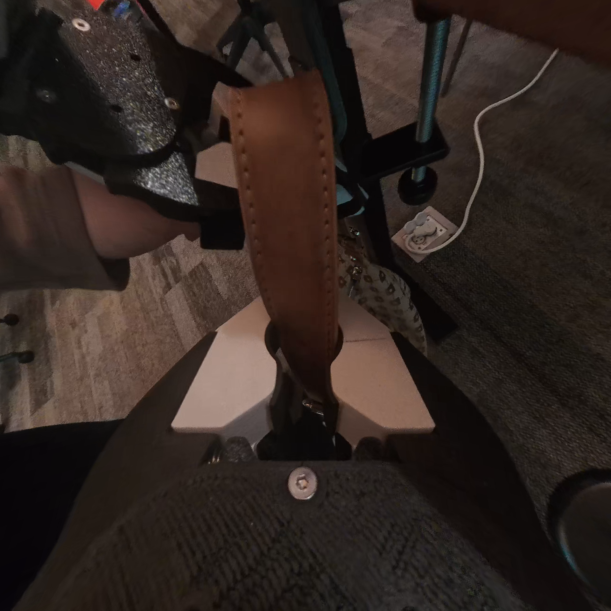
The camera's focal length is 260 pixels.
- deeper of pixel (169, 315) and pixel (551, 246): Pixel (169, 315)
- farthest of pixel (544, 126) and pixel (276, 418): Pixel (544, 126)
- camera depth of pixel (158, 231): 13.9 cm
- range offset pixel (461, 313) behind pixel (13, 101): 61.4 cm
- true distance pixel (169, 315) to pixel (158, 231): 113.1 cm
